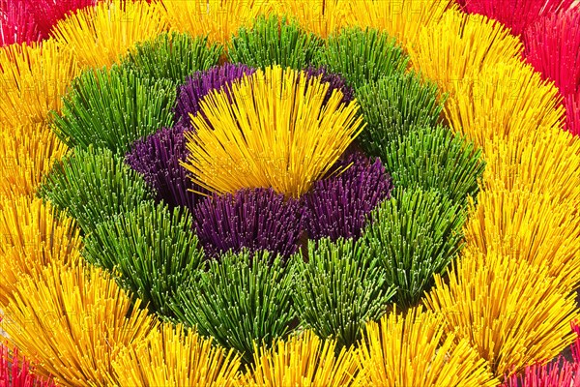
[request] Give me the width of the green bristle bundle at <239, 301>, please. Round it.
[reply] 0.2 meters
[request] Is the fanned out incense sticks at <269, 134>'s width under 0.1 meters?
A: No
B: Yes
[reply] A
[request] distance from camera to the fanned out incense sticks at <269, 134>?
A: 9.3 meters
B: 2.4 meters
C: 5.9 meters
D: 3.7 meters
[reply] B
